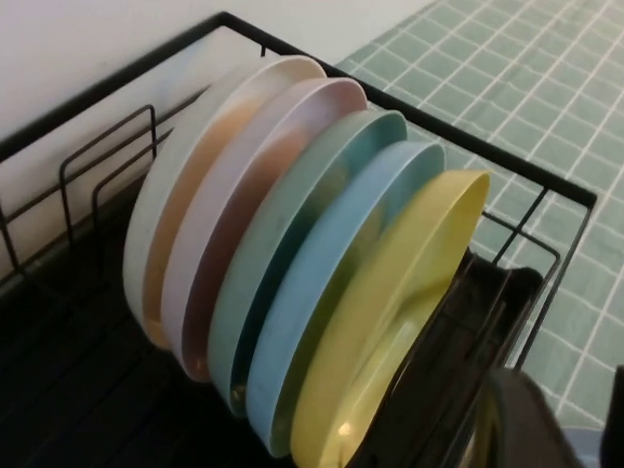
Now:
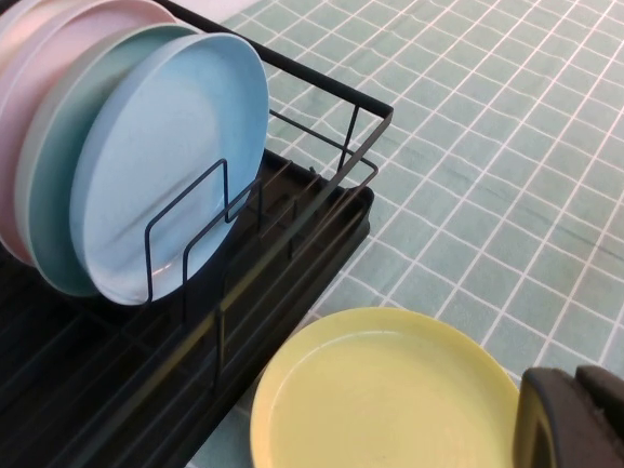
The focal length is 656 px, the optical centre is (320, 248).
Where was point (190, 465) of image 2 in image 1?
out of view
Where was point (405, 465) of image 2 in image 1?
out of view
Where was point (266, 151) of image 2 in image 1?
hidden
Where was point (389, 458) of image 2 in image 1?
out of view
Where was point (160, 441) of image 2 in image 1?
out of view
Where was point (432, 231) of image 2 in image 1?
[594, 316]
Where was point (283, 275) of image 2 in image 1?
[459, 376]
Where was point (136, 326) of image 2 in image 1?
hidden
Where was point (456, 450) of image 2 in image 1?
out of view
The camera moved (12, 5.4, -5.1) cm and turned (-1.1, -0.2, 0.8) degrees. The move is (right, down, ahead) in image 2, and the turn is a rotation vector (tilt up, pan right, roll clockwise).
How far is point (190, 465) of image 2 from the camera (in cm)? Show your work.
Match in image 1: out of view, so can't triangulate
Depth by eye ≈ 41.7 cm
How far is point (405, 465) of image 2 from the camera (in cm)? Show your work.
Match in image 1: out of view, so can't triangulate
Depth by eye ≈ 42.8 cm
